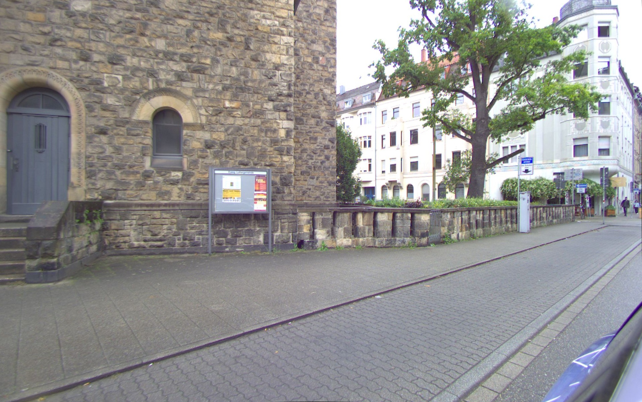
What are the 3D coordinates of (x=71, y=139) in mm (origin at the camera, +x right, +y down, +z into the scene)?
(-5476, -1233, 7396)

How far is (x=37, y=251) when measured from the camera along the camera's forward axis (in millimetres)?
5128

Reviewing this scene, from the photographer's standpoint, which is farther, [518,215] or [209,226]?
[518,215]

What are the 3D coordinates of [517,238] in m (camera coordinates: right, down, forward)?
(7.14, 1.41, 11.80)

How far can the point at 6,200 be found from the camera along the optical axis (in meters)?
7.16

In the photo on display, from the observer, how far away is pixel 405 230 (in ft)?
31.1

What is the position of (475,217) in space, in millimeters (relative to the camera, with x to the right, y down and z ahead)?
(5745, 720, 11981)

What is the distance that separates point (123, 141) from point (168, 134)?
195cm

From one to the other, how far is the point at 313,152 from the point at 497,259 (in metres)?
6.77

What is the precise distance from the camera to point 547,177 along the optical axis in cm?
3383

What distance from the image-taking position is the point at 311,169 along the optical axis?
12.1 m

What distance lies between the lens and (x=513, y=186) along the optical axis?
35.3m

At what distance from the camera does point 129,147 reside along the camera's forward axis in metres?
7.59

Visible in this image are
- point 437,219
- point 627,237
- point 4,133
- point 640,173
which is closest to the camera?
point 4,133

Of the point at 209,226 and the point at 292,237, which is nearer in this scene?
the point at 209,226

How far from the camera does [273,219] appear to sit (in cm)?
842

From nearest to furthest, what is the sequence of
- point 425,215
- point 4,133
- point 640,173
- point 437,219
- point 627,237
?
1. point 4,133
2. point 425,215
3. point 437,219
4. point 627,237
5. point 640,173

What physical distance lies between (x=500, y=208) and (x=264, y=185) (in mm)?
10361

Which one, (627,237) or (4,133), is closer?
(4,133)

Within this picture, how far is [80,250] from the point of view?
611 centimetres

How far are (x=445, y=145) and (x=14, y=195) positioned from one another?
139 ft

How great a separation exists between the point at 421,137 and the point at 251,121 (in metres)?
40.0

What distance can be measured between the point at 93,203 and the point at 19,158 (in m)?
2.10
